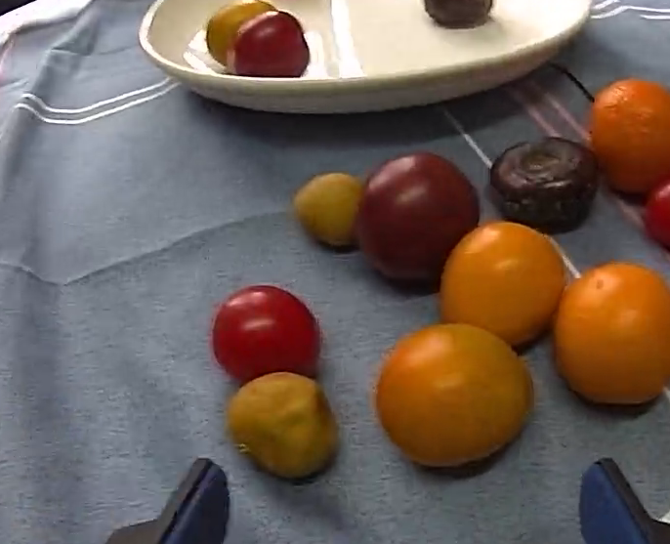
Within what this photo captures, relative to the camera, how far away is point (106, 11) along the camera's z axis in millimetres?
425

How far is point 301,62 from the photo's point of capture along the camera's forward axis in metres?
0.273

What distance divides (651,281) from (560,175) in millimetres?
68

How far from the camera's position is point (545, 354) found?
17.1cm

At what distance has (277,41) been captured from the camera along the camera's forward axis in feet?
0.864

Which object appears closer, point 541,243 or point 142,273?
point 541,243

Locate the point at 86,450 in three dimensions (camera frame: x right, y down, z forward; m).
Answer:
(-0.076, 0.052, 0.165)

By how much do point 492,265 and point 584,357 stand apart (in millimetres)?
37

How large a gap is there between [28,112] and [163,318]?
186mm

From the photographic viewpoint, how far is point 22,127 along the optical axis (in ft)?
0.945

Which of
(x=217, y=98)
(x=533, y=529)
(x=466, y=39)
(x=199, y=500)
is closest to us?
(x=199, y=500)

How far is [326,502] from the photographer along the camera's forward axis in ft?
0.487

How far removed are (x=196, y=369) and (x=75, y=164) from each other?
15.3 centimetres

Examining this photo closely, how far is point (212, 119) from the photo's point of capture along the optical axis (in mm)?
289

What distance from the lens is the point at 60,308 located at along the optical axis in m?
0.210

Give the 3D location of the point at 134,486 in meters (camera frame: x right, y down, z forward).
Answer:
(-0.058, 0.059, 0.156)

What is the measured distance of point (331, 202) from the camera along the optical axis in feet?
0.679

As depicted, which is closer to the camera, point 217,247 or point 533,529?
point 533,529

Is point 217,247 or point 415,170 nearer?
point 415,170

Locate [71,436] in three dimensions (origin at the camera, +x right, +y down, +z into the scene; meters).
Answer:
(-0.082, 0.048, 0.167)

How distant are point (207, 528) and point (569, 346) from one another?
0.102m

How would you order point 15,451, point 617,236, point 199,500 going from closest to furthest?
point 199,500
point 15,451
point 617,236

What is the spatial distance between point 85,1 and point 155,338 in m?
0.406
